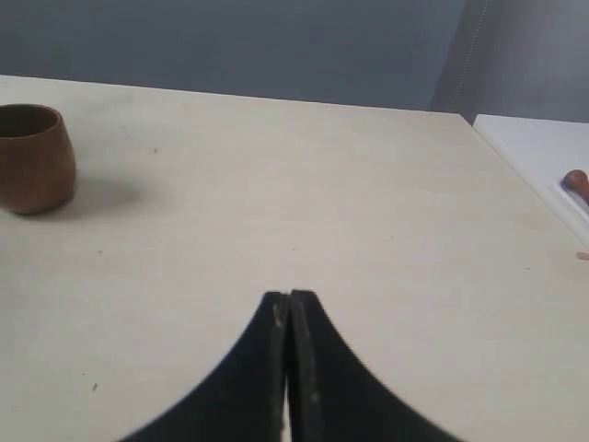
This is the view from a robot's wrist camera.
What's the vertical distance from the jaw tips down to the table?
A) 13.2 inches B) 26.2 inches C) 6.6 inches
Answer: C
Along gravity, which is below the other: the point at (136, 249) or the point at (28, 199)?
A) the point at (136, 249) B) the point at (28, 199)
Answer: A
